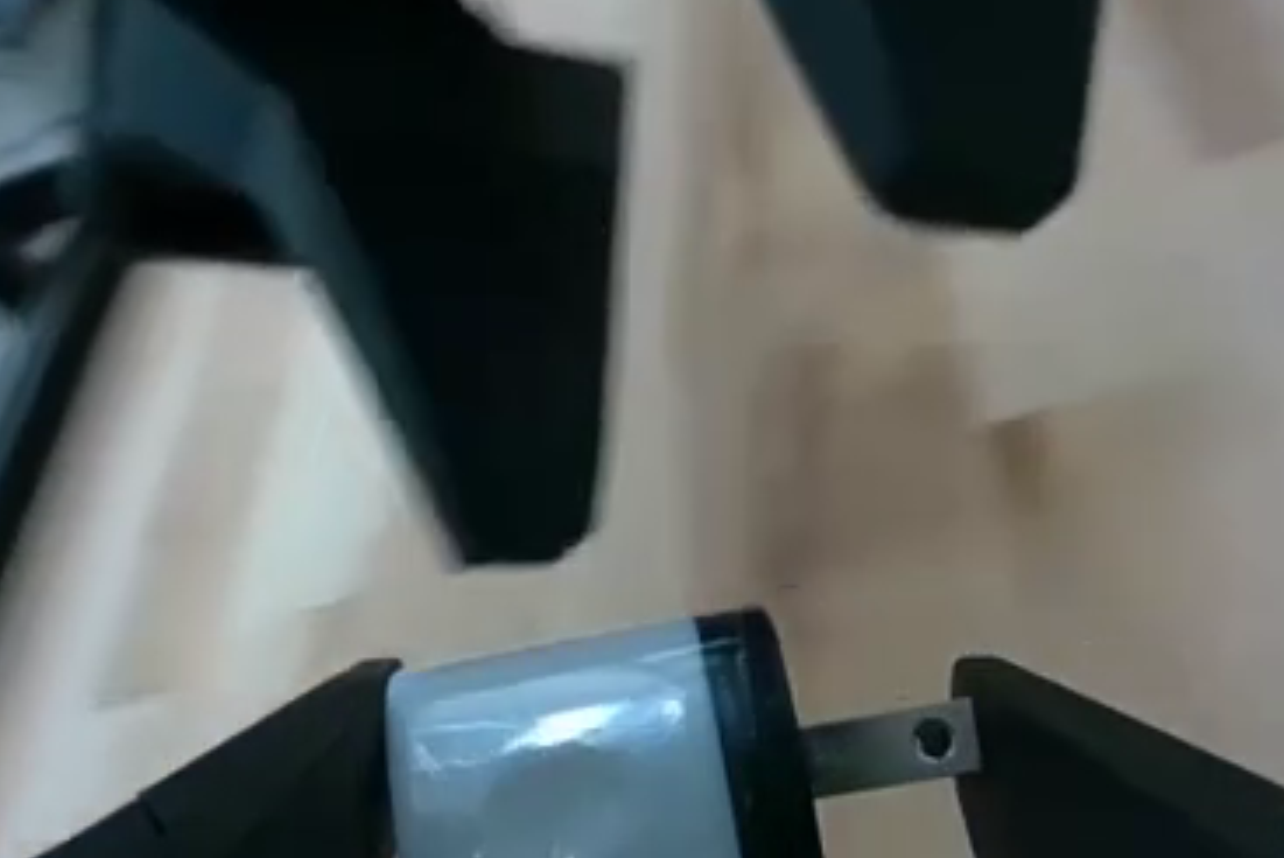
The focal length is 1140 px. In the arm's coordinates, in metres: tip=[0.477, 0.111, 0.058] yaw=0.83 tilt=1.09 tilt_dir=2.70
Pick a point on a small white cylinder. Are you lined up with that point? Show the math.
Small white cylinder: at (575, 803)
Spot straight below the gripper: (688, 698)
Offset right in the image ≈ -0.004 m
Offset up in the image ≈ -0.015 m
Image right, in the arm's axes = (cos(yaw), sin(yaw)) = (cos(0.83), sin(0.83)) = (0.675, 0.738)
Image up, in the arm's axes = (-sin(yaw), cos(yaw)) = (-0.738, 0.675)
Move = offset right · image right + offset up · image up = -0.004 · (0.675, 0.738) + (-0.015) · (-0.738, 0.675) = (0.008, -0.013) m
Goal = tip + move = (0.477, 0.111) + (0.008, -0.013) = (0.485, 0.098) m
Distance to move = √(0.008² + (-0.013)²) = 0.015 m
Lined up (within 0.02 m)? 0.015 < 0.02, so yes
